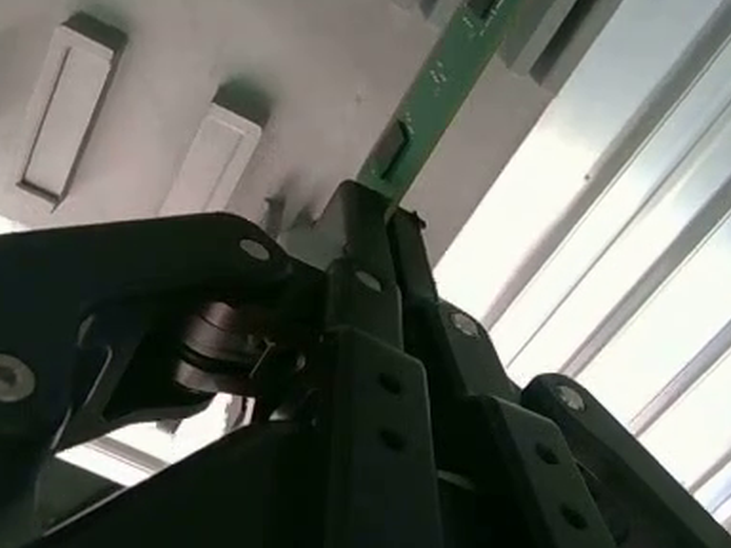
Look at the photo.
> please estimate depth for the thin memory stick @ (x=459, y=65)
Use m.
Maybe 0.163 metres.
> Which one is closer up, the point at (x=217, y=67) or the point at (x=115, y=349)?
the point at (x=115, y=349)
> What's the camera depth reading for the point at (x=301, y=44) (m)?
The camera is 0.219 metres from the point at (x=301, y=44).
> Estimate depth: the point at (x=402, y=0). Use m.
The depth is 0.198 metres.
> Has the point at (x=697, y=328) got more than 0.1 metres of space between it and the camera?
Yes
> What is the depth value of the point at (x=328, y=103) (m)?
0.228 metres or so.
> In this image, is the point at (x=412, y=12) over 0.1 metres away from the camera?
Yes
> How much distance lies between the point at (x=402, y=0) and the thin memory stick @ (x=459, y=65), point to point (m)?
Roughly 0.045 metres in a straight line.
